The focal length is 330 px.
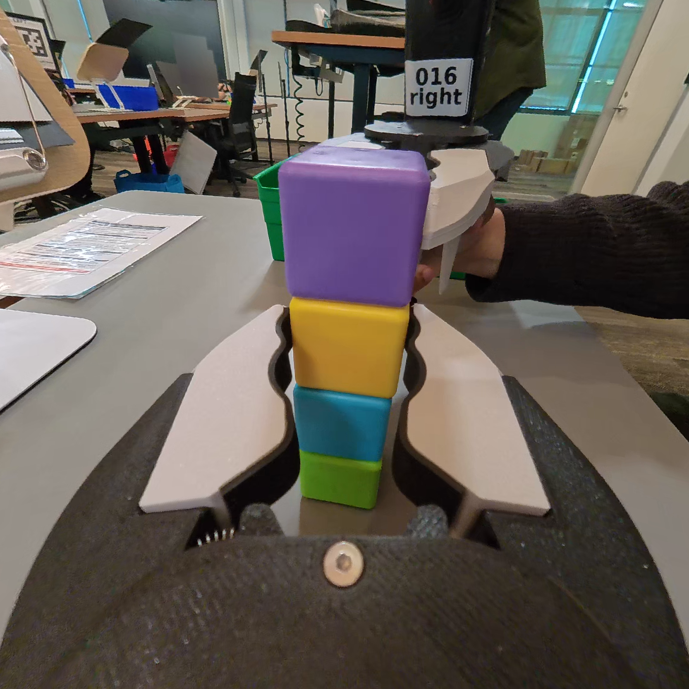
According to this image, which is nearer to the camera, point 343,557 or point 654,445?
point 343,557

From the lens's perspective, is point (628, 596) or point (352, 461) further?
point (352, 461)

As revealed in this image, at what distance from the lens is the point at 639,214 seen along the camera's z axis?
0.902 ft

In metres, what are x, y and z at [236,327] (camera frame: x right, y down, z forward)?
(-0.103, -0.018, 0.318)

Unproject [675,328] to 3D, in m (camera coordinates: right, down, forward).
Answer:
(1.687, -0.085, 1.668)

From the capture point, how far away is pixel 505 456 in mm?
70

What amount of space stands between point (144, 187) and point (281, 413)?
3.08 metres

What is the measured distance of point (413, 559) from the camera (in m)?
0.05

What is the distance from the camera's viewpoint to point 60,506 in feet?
0.59

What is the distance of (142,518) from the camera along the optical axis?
0.06 m

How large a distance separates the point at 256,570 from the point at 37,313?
39.8 cm

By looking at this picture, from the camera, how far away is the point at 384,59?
1386 mm

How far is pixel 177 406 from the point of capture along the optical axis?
0.274 ft

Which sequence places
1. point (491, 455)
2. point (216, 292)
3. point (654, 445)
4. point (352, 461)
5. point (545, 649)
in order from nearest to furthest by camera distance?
point (545, 649), point (491, 455), point (352, 461), point (654, 445), point (216, 292)

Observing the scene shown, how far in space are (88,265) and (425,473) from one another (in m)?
0.48

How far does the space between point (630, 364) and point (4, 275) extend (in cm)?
193.3

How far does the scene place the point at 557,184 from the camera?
430.5 centimetres

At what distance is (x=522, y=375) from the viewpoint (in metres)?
0.28

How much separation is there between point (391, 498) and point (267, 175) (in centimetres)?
38.4

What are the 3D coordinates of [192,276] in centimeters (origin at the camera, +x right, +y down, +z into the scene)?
(-18.0, -8.3, 39.8)

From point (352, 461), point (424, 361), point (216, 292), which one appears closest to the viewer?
point (424, 361)

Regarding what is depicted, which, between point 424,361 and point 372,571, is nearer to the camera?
point 372,571

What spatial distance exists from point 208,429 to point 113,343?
272 millimetres
